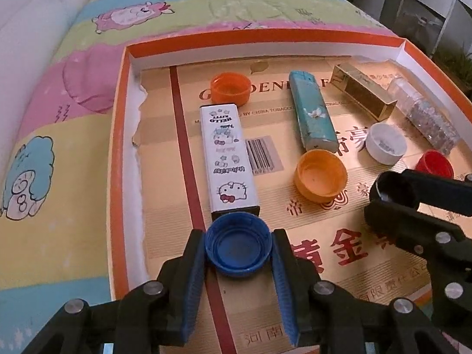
How far away from the viewer does the tray sit in cm? ~13.4 centimeters
depth of the white box
Report lengths in cm. ~14.5 centimeters
How wide do my fingers need to spread to hold the white box in cm? ~2.4 centimeters
How far is it from the white box at (228, 160) over to the tray at (118, 143) in cm? ~6.1 centimeters
From the camera, how far is the blue cap in cm? ~12.3 centimeters
